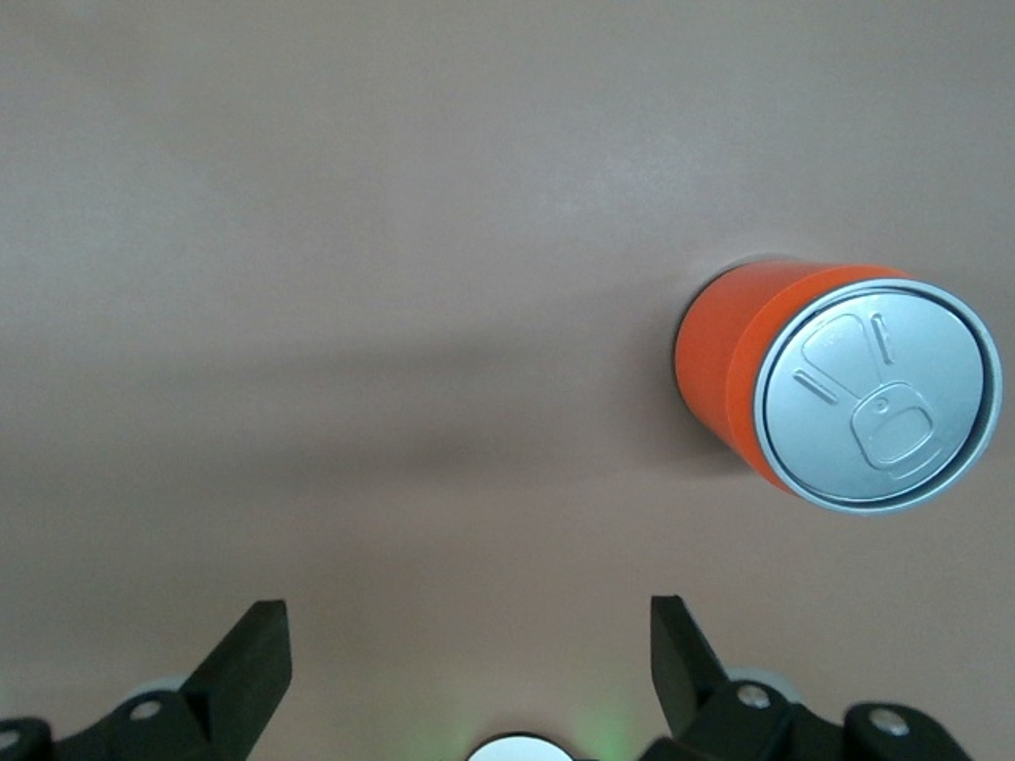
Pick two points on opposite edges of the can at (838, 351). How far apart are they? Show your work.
Physical span ≈ 17.1 cm
Endpoints: (830, 507), (843, 265)
Span in the image = √((843 - 830)² + (507 - 265)²) = 242 px
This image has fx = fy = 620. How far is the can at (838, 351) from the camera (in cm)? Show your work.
Depth = focal length × physical span / span in the image = 620 × 17.1 / 242 = 43.8 cm
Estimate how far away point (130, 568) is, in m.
0.689
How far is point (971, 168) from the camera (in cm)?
56.8
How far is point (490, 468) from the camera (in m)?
0.648
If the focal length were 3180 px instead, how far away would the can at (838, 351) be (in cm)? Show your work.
Depth = focal length × physical span / span in the image = 3180 × 17.1 / 242 = 224.7 cm
